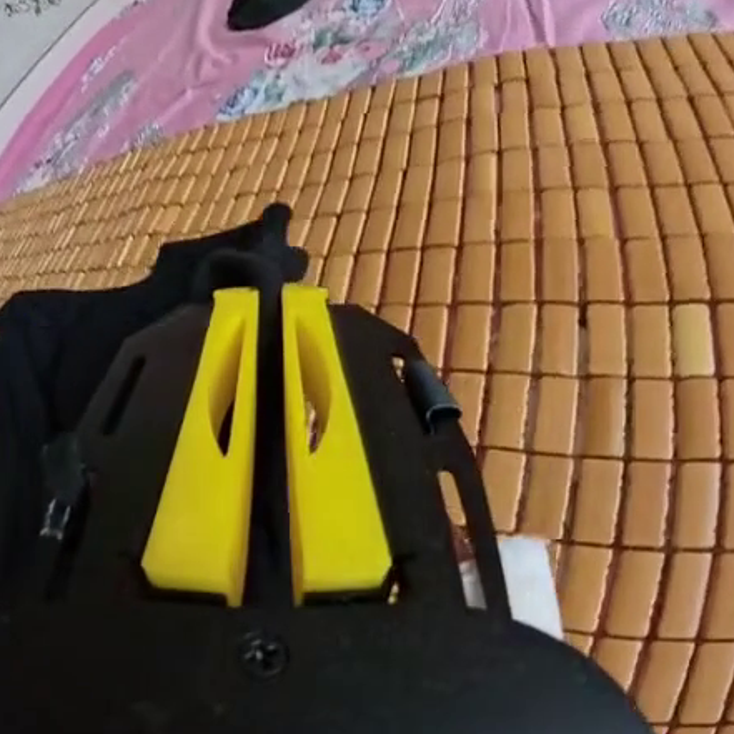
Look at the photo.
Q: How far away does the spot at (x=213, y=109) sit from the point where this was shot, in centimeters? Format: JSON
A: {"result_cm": 43.6}
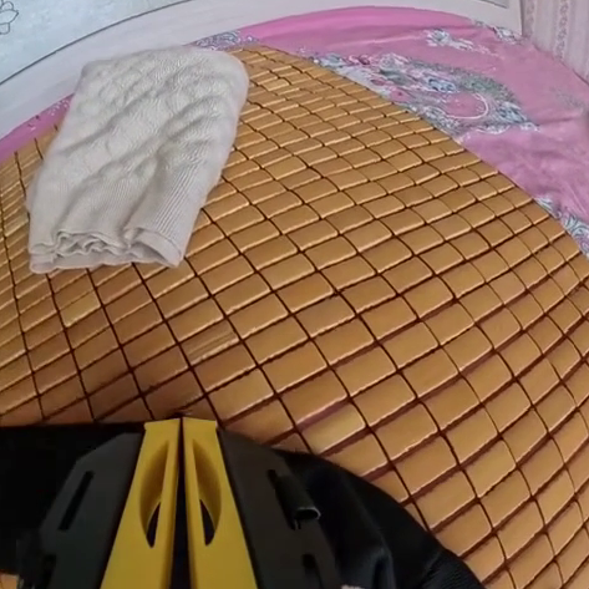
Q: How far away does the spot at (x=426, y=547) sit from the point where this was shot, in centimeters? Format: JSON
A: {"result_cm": 14.1}
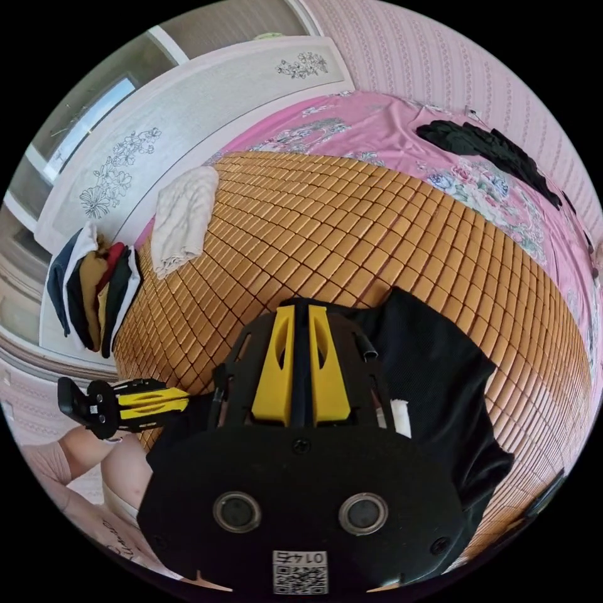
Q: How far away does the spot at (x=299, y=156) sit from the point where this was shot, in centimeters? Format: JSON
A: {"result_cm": 32.1}
